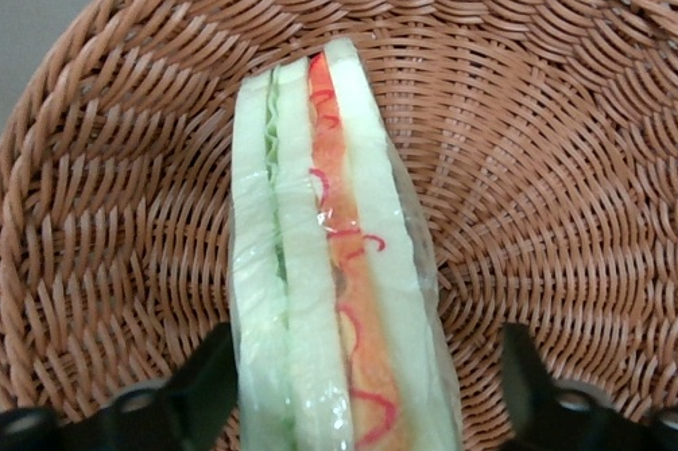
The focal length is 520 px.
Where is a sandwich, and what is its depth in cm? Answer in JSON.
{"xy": [333, 287], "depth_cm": 13.2}
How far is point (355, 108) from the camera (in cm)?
16.9
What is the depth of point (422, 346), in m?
0.13
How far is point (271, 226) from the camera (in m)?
0.15
